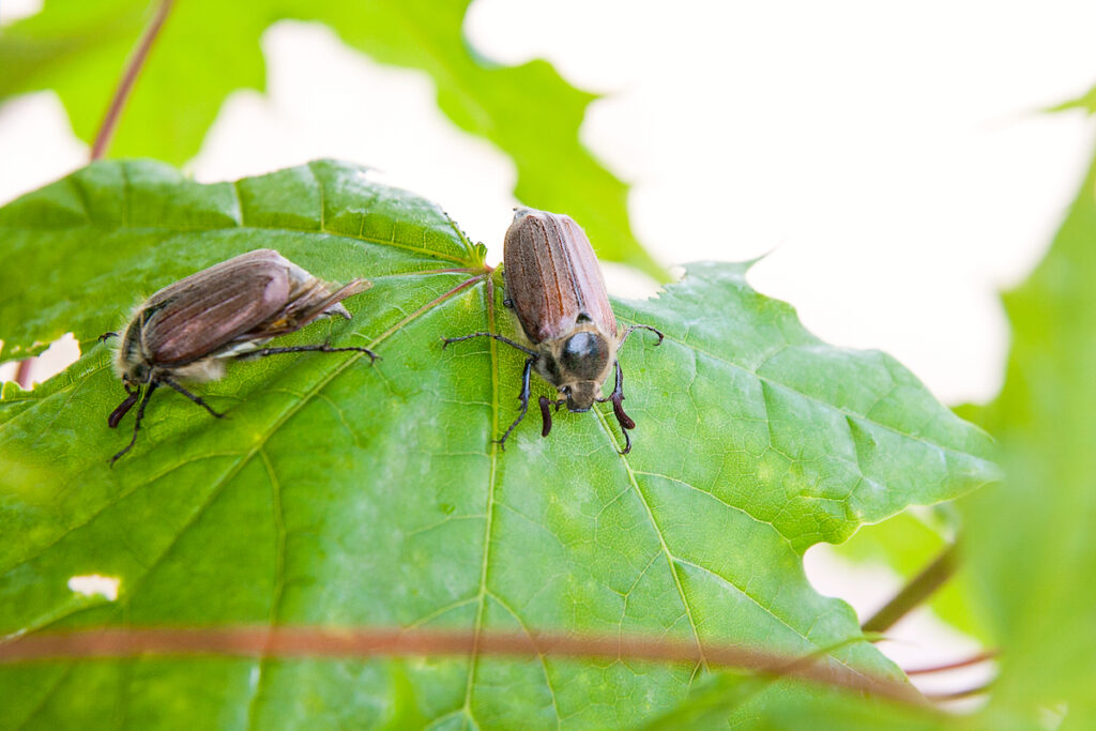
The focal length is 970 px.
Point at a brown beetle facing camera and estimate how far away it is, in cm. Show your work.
Position in the image: (561, 316)
Endpoints: (531, 209), (623, 452)
Size in the image = sqrt((623 - 531)^2 + (452 - 209)^2) = 260 px
Real size ≈ 2.5 cm
Distance = focal length * real size / size in the image = 970 * 2.5 / 260 = 9.3 cm
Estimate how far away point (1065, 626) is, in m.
0.046
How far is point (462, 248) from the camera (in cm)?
8.6
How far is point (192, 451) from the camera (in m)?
0.071
